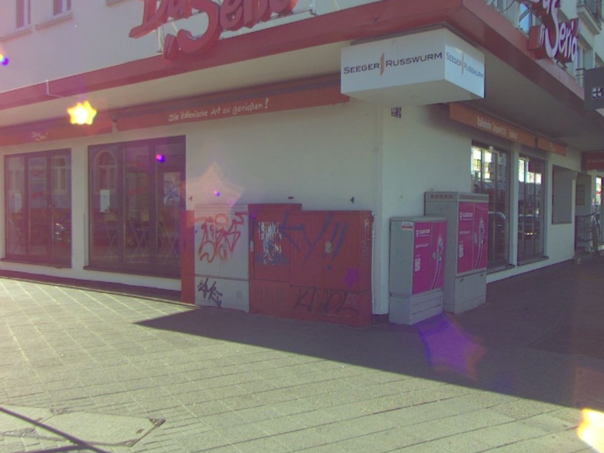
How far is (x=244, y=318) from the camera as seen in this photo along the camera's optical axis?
318 inches

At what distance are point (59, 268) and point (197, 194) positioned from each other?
4282mm

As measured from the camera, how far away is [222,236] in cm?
914

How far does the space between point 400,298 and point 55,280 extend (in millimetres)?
7680

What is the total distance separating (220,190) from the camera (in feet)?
31.6

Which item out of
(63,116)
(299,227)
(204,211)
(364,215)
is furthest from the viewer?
(63,116)

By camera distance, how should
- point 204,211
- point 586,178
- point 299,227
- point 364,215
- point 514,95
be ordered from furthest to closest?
point 586,178 → point 514,95 → point 204,211 → point 299,227 → point 364,215

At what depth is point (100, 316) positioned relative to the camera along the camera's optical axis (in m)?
8.29

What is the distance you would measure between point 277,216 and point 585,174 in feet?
50.6

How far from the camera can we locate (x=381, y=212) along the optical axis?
26.1 feet

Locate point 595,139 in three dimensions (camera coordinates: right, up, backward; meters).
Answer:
(8.18, 2.33, -17.05)

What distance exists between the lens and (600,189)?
20.9m

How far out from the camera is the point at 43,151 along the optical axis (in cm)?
1252

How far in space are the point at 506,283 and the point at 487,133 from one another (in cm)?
291

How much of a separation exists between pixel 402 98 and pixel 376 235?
5.90 ft

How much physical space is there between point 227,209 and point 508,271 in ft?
21.4

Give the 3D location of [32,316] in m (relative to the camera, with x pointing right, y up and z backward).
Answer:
(-3.83, -1.23, -8.34)

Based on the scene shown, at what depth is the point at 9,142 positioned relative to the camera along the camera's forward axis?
43.4ft

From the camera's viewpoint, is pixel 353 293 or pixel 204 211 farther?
pixel 204 211

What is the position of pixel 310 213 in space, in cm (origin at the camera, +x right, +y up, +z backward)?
(11, 17, -812)

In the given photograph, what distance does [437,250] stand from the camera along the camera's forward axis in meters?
8.35

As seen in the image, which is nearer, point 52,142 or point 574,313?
point 574,313

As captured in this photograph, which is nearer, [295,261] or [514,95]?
[295,261]
